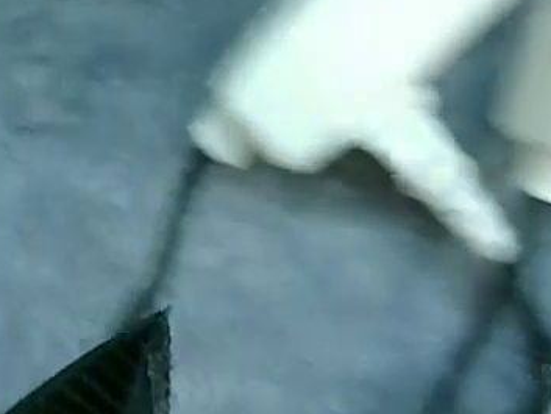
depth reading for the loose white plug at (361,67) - 11.1 cm
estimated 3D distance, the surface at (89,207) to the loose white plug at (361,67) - 6.4 cm
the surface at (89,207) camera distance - 14.3 cm
